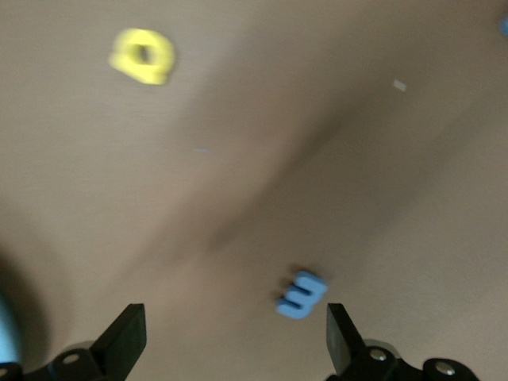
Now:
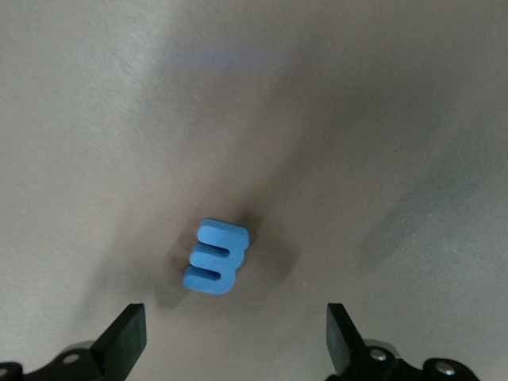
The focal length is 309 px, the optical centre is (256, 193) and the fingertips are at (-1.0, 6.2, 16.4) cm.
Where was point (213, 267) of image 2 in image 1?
[299, 301]
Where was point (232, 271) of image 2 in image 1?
[310, 305]
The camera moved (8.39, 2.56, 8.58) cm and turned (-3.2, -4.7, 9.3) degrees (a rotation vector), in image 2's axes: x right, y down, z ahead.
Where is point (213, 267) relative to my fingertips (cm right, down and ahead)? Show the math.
In image 1: (299, 301)
Lens distortion: small
With the camera's turn undone = (299, 301) rotated by (3.2, 4.7, -9.3) degrees = (340, 273)
Parallax in x = 340 - 213 = 127 px
Pixels from centre = 340 - 256 = 84 px
Depth = (focal length * move right - pixels from centre * move ahead) / parallax = (309 * 8.39 - 84 * 8.58) / 127 = (2592.51 - 720.72) / 127 = 1871.79 / 127 = 14.7 cm
Right of the camera = (x - centre x) * depth / focal length = (213 - 256) * 14.7 / 309 = -2.0 cm
Down from the camera = (y - centre y) * depth / focal length = (267 - 193) * 14.7 / 309 = 3.5 cm
From the fingertips = (right, down, depth) - fingertips = (-2.0, 3.5, 14.7) - (-1.0, 6.2, 16.4) = (-1.0, -2.7, -1.7) cm
Would closing now pinch that exact spot? no
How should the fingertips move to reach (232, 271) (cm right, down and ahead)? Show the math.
In image 1: (310, 305)
Lens distortion: small
With the camera's turn undone = (310, 305) rotated by (3.2, 4.7, -9.3) degrees = (351, 276)
Parallax in x = 351 - 232 = 119 px
Pixels from centre = 351 - 256 = 95 px
Depth = (focal length * move right - pixels from centre * move ahead) / parallax = (309 * 8.39 - 95 * 8.58) / 119 = (2592.51 - 815.1) / 119 = 1777.41 / 119 = 14.9 cm
Right of the camera = (x - centre x) * depth / focal length = (232 - 256) * 14.9 / 309 = -1.2 cm
Down from the camera = (y - centre y) * depth / focal length = (271 - 193) * 14.9 / 309 = 3.8 cm
From the fingertips = (right, down, depth) - fingertips = (-1.2, 3.8, 14.9) - (-1.0, 6.2, 16.4) = (-0.2, -2.4, -1.5) cm
Would closing now pinch that exact spot? no
